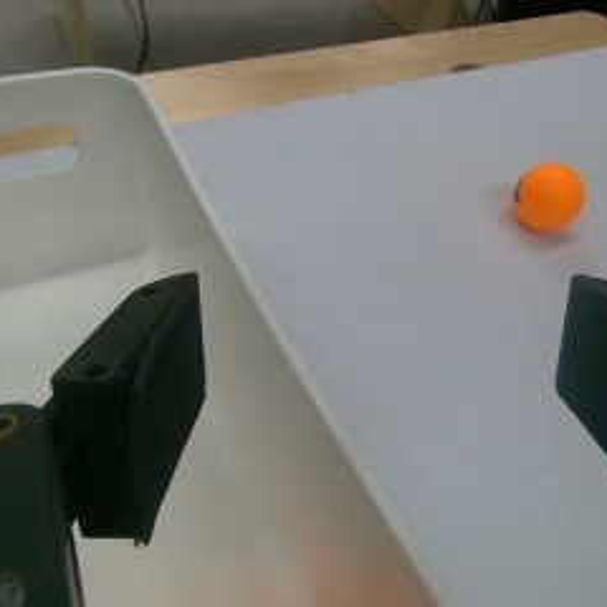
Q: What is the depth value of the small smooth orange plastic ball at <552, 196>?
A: The small smooth orange plastic ball at <552, 196> sits about 31.7 centimeters away.
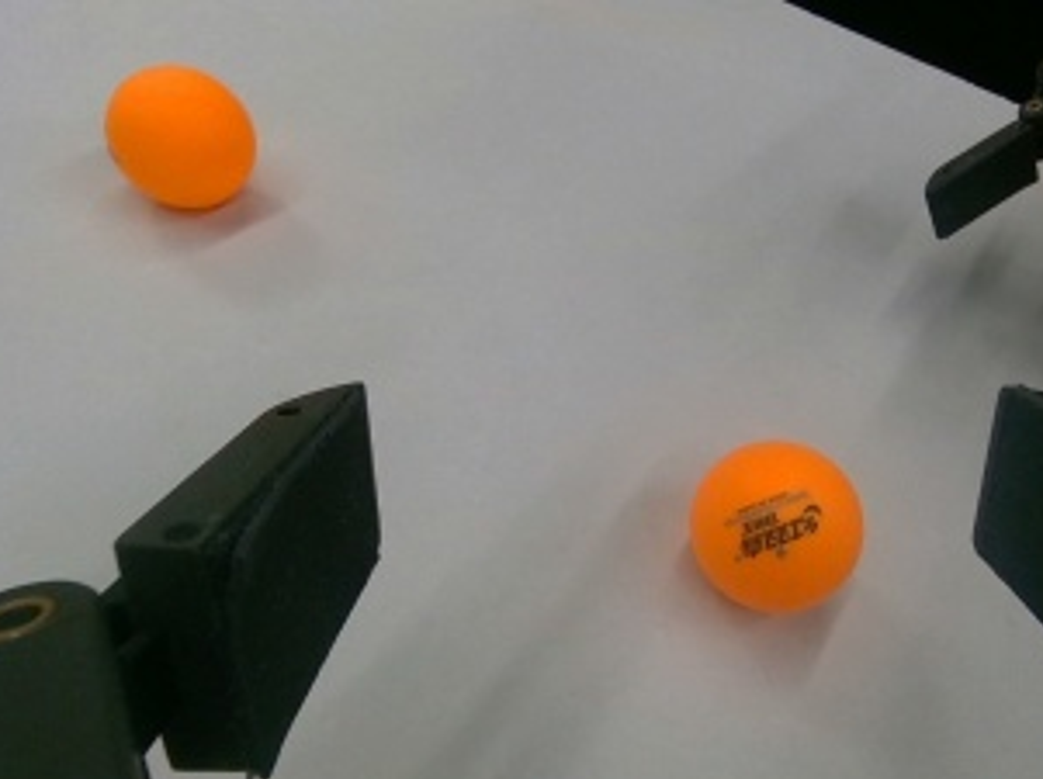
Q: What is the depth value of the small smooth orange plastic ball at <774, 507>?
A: The small smooth orange plastic ball at <774, 507> sits about 16.0 centimeters away.
